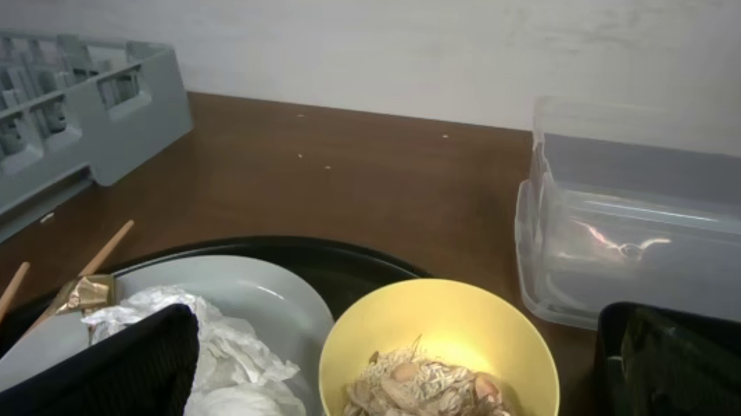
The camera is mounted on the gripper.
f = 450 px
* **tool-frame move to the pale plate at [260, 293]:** Left: 10.6 cm, down: 14.3 cm, forward: 17.8 cm
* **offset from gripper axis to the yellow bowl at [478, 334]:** Right: 4.1 cm, down: 13.1 cm
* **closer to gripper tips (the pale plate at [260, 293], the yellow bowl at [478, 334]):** The yellow bowl
